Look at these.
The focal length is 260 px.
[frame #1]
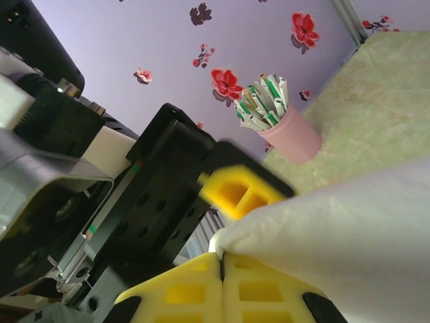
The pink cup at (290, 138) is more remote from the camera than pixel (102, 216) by 20.2 inches.
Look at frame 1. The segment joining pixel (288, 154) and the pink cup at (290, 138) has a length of 2.3 inches.
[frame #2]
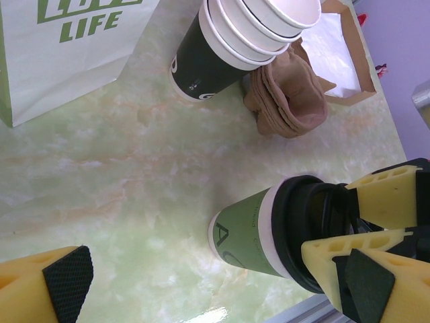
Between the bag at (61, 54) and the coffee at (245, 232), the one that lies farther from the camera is the coffee.
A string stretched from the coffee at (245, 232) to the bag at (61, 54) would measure 7.5 inches.
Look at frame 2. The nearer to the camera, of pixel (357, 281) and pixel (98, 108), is pixel (357, 281).
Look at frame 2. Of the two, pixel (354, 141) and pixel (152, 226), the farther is pixel (354, 141).
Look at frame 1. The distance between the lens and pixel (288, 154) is 26.6 inches.
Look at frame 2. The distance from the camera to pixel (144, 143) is 11.0 inches.
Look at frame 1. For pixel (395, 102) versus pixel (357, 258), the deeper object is pixel (395, 102).
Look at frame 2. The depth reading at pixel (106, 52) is 8.3 inches.
